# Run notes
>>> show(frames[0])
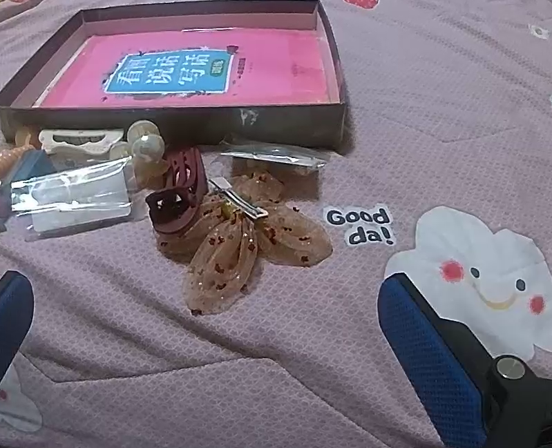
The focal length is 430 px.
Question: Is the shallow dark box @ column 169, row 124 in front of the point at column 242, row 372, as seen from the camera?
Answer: no

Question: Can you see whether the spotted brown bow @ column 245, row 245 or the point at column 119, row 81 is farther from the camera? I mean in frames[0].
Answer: the point at column 119, row 81

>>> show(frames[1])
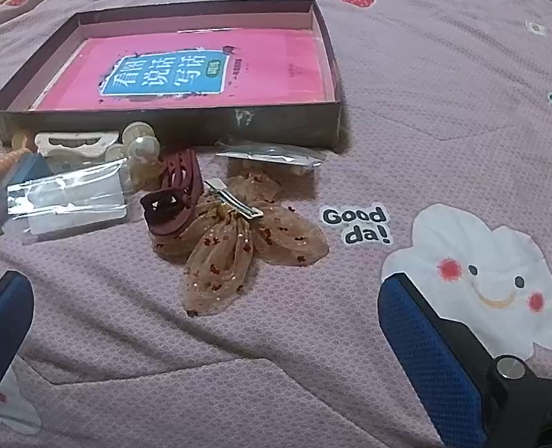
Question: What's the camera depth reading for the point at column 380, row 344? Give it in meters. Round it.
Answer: about 0.23 m

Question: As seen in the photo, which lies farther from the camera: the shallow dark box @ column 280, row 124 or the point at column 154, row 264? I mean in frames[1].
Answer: the shallow dark box @ column 280, row 124

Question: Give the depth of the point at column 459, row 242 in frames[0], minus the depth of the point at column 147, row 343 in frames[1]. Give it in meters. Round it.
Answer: 0.04 m

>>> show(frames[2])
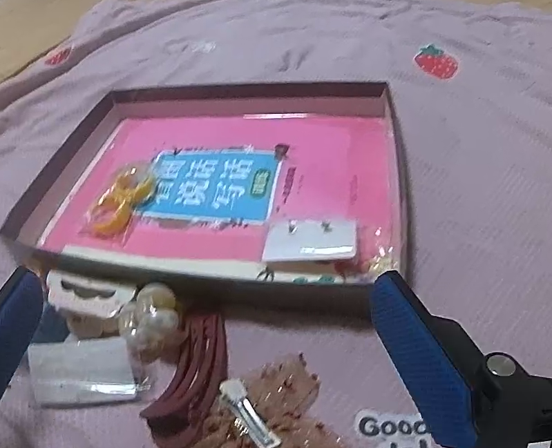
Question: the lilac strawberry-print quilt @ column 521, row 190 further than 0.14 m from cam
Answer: yes

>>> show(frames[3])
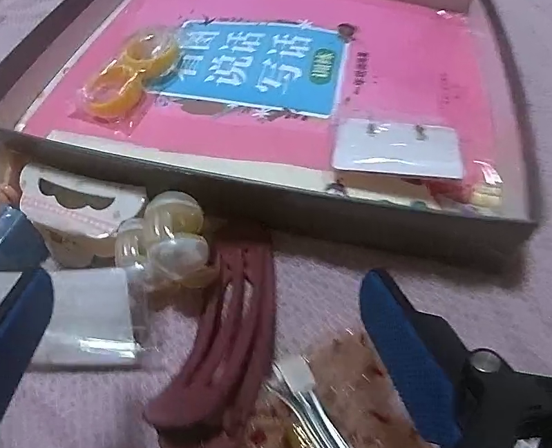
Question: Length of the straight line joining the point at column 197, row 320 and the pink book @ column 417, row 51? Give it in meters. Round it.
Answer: about 0.22 m

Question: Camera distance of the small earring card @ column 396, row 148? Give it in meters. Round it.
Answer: about 0.20 m

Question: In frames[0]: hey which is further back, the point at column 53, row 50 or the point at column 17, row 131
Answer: the point at column 53, row 50

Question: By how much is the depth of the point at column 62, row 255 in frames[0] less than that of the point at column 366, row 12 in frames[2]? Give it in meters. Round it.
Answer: 0.33 m

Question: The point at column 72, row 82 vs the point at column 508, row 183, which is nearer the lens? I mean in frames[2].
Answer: the point at column 508, row 183

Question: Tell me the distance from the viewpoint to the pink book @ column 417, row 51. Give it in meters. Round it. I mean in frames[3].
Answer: about 0.26 m

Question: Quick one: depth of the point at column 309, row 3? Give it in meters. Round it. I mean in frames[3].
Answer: about 0.29 m

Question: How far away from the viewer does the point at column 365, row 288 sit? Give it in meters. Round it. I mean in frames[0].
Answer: about 0.25 m

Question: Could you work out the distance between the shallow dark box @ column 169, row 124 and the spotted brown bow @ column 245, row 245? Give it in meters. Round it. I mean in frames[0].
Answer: about 0.13 m

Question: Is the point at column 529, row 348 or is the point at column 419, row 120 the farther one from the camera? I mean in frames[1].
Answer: the point at column 419, row 120

